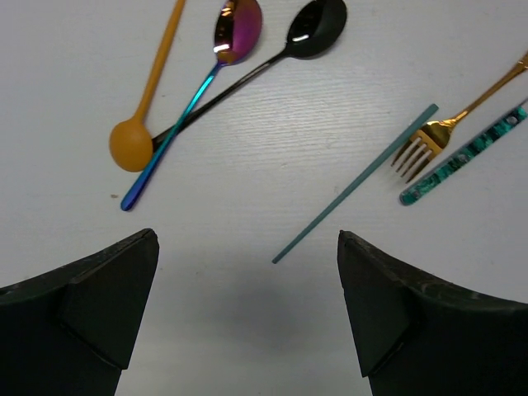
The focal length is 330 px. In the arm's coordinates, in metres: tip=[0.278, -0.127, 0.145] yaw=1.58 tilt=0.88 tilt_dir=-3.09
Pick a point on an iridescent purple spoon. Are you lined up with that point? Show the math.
Iridescent purple spoon: at (239, 25)
Going straight down, the gripper lands at: (260, 218)
Gap right in the picture ≈ -0.017 m
Gap up in the picture ≈ 0.156 m
Picture right, in the arm's axes = (cos(yaw), sin(yaw)) = (cos(1.58), sin(1.58)) = (-0.009, 1.000)
Picture up, in the arm's axes = (-sin(yaw), cos(yaw)) = (-1.000, -0.009)
Move = gap right · picture right + gap up · picture up = -0.017 · (-0.009, 1.000) + 0.156 · (-1.000, -0.009) = (-0.156, -0.018) m
Target = tip + move = (0.278, -0.127) + (-0.156, -0.018) = (0.122, -0.145) m
Distance to move = √((-0.156)² + (-0.018)²) = 0.157 m
Lined up (within 0.02 m)? 0.157 ≥ 0.02, so no
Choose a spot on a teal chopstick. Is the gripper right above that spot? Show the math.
Teal chopstick: at (433, 107)
Going straight down, the gripper lands at: (260, 218)
Gap right in the picture ≈ 0.143 m
Gap up in the picture ≈ 0.094 m
Picture right, in the arm's axes = (cos(yaw), sin(yaw)) = (cos(1.58), sin(1.58)) = (-0.009, 1.000)
Picture up, in the arm's axes = (-sin(yaw), cos(yaw)) = (-1.000, -0.009)
Move = gap right · picture right + gap up · picture up = 0.143 · (-0.009, 1.000) + 0.094 · (-1.000, -0.009) = (-0.095, 0.142) m
Target = tip + move = (0.278, -0.127) + (-0.095, 0.142) = (0.183, 0.015) m
Distance to move = √((-0.095)² + 0.142²) = 0.171 m
Lined up (within 0.02 m)? 0.171 ≥ 0.02, so no
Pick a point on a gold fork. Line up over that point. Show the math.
Gold fork: at (430, 140)
Going straight down, the gripper lands at: (260, 218)
Gap right in the picture ≈ 0.141 m
Gap up in the picture ≈ 0.067 m
Picture right, in the arm's axes = (cos(yaw), sin(yaw)) = (cos(1.58), sin(1.58)) = (-0.009, 1.000)
Picture up, in the arm's axes = (-sin(yaw), cos(yaw)) = (-1.000, -0.009)
Move = gap right · picture right + gap up · picture up = 0.141 · (-0.009, 1.000) + 0.067 · (-1.000, -0.009) = (-0.068, 0.140) m
Target = tip + move = (0.278, -0.127) + (-0.068, 0.140) = (0.210, 0.013) m
Distance to move = √((-0.068)² + 0.140²) = 0.156 m
Lined up before moving (within 0.02 m)? 0.156 ≥ 0.02, so no
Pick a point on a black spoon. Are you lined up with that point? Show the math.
Black spoon: at (316, 28)
Going straight down, the gripper lands at: (260, 218)
Gap right in the picture ≈ 0.044 m
Gap up in the picture ≈ 0.153 m
Picture right, in the arm's axes = (cos(yaw), sin(yaw)) = (cos(1.58), sin(1.58)) = (-0.009, 1.000)
Picture up, in the arm's axes = (-sin(yaw), cos(yaw)) = (-1.000, -0.009)
Move = gap right · picture right + gap up · picture up = 0.044 · (-0.009, 1.000) + 0.153 · (-1.000, -0.009) = (-0.153, 0.043) m
Target = tip + move = (0.278, -0.127) + (-0.153, 0.043) = (0.125, -0.084) m
Distance to move = √((-0.153)² + 0.043²) = 0.159 m
Lined up (within 0.02 m)? 0.159 ≥ 0.02, so no
